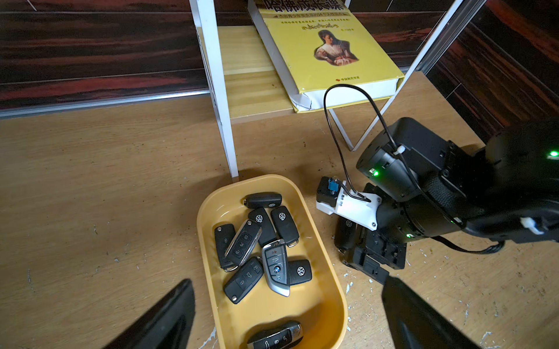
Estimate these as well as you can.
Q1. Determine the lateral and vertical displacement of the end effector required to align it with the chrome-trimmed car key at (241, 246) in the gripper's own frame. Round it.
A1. left by 7cm, down by 14cm

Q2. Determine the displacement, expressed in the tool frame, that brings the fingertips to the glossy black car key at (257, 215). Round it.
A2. left by 5cm, down by 13cm, forward by 22cm

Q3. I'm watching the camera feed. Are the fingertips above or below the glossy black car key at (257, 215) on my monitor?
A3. below

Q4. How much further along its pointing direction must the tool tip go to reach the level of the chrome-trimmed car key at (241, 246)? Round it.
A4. 17cm

